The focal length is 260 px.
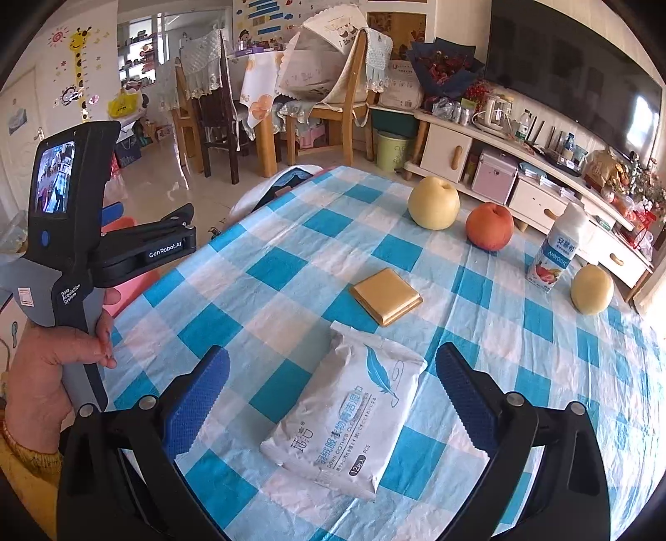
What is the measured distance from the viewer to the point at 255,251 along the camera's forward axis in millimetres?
326

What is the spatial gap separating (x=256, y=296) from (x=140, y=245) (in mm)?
158

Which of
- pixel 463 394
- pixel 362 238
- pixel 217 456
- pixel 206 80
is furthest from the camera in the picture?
pixel 206 80

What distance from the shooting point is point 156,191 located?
1454mm

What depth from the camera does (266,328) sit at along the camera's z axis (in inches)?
9.84

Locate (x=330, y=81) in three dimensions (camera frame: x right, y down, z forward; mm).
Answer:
(-23, -1063, 1108)

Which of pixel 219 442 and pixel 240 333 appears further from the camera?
pixel 240 333

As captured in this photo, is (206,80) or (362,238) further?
(206,80)

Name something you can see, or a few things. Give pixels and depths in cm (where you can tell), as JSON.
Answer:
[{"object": "yogurt bottle", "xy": [556, 254]}, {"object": "blue checked tablecloth", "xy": [291, 258], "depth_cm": 31.9}, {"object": "red apple", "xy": [489, 227], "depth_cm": 31.7}, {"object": "gold square wrapper", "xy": [386, 296], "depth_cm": 27.3}, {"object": "white wet-wipe packet", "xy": [346, 420], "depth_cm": 17.2}]

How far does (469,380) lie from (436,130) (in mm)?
1441

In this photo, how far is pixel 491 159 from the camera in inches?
40.80

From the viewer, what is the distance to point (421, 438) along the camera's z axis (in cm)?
17.7

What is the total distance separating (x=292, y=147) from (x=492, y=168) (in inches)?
46.95

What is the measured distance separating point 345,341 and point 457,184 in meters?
1.379

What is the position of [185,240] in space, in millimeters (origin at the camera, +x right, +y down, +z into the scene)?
(-107, -25, 160)

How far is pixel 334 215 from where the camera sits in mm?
388

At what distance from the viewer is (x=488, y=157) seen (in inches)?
40.93

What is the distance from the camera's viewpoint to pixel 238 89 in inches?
39.62
